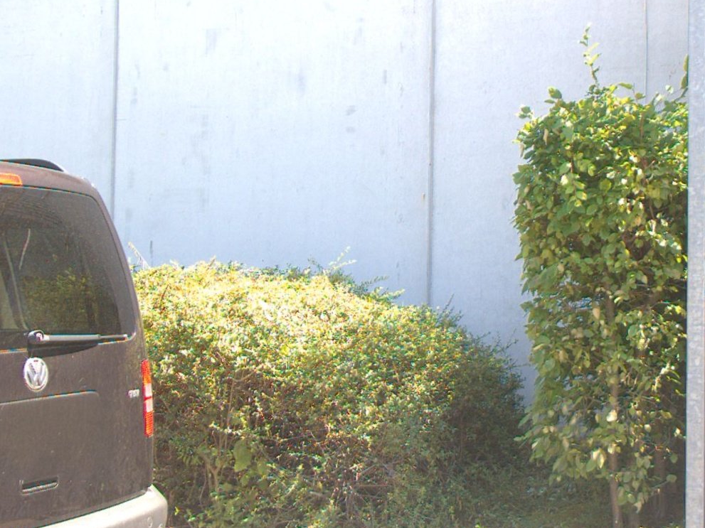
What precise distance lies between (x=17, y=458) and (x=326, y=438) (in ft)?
5.73

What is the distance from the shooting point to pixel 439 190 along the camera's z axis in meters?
7.83

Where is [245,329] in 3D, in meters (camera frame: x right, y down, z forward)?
(-0.51, 0.30, 5.54)

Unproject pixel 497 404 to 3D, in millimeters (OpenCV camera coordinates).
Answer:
(813, 753, 6420)

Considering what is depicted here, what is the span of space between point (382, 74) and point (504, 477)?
3.12 m

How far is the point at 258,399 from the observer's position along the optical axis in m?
5.52

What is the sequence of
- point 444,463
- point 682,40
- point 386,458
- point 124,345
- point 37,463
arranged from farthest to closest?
point 682,40 > point 444,463 > point 386,458 > point 124,345 > point 37,463

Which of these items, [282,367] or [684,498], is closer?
[282,367]

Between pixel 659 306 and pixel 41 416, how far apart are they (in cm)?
275

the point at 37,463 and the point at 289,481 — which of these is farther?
the point at 289,481

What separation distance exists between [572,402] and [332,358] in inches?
43.7

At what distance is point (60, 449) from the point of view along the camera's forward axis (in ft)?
13.9

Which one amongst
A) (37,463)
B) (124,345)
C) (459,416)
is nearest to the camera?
(37,463)

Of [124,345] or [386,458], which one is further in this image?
[386,458]

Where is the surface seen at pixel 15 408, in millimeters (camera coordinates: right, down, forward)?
(-1176, 480, 4068)

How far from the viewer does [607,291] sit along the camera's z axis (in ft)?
16.8

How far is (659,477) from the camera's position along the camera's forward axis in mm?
5188

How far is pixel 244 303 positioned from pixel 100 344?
1511 millimetres

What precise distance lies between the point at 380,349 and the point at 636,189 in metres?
1.51

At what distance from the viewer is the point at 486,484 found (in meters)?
6.23

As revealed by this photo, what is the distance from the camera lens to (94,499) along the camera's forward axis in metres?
4.14

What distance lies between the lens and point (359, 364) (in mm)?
5427

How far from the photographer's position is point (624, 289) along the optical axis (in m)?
4.95
